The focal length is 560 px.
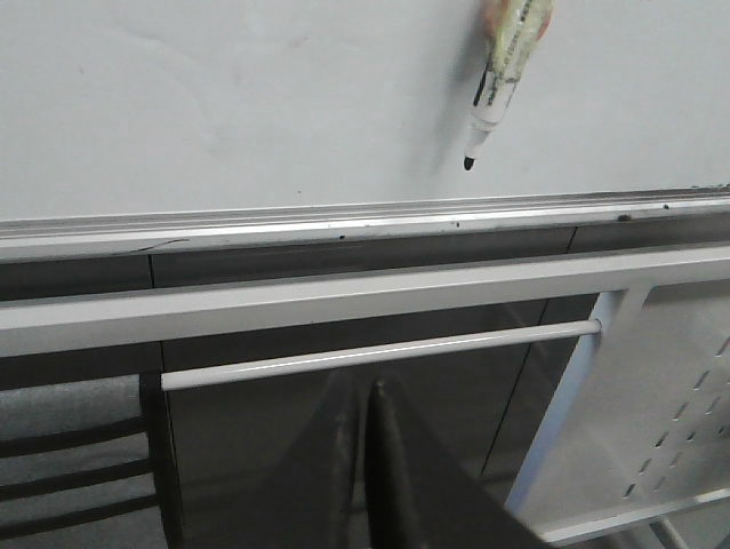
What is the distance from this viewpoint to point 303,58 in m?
0.224

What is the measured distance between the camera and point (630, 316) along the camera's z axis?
1.302 ft

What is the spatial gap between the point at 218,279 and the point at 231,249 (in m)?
0.026

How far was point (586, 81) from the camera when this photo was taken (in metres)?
0.267

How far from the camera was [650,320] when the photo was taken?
1.382ft

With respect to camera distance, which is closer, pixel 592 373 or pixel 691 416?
pixel 592 373

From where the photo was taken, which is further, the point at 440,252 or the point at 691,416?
the point at 691,416

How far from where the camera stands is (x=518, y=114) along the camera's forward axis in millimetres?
268

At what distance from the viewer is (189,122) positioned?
0.228 meters

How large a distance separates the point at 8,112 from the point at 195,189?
73mm

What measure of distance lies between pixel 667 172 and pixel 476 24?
0.159 metres

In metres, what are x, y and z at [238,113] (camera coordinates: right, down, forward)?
(-0.052, -0.066, 0.231)

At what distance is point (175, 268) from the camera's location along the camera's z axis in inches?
10.83

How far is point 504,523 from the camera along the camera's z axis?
0.067 metres

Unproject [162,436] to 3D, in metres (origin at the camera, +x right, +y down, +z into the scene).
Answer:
(-0.120, 0.096, 0.342)

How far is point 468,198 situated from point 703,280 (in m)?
0.210

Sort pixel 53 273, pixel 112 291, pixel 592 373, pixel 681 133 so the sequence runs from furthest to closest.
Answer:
pixel 592 373, pixel 681 133, pixel 112 291, pixel 53 273

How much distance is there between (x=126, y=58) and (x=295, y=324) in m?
0.156

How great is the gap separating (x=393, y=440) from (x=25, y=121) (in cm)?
20.1

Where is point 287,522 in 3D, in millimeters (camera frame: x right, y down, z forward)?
(-9, 28, 65)

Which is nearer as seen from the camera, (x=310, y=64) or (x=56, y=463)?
(x=310, y=64)

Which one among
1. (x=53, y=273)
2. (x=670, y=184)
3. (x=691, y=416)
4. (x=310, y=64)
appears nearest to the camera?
(x=310, y=64)

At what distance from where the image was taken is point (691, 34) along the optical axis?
0.265 m
